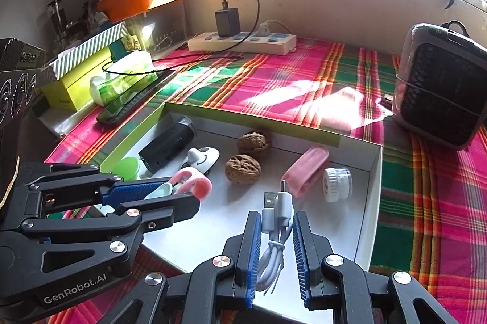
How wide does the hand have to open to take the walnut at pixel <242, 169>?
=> 2.9 centimeters
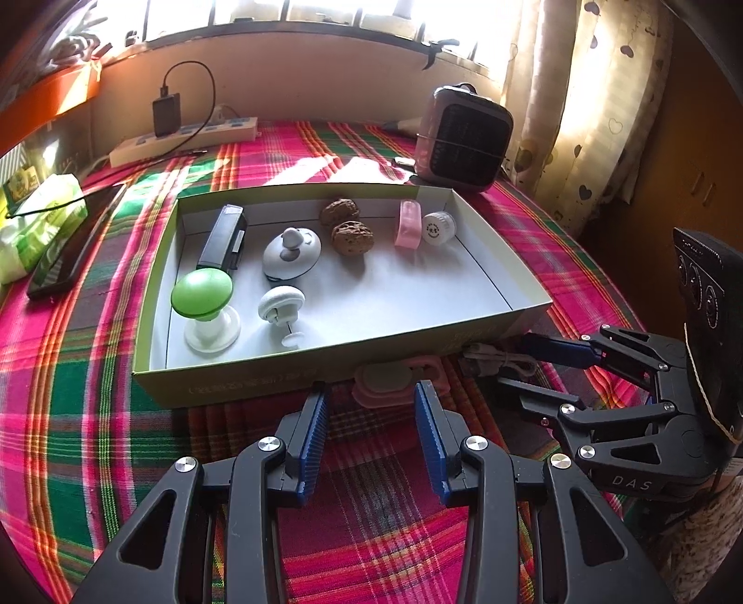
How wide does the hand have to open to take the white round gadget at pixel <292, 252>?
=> 4.1 centimeters
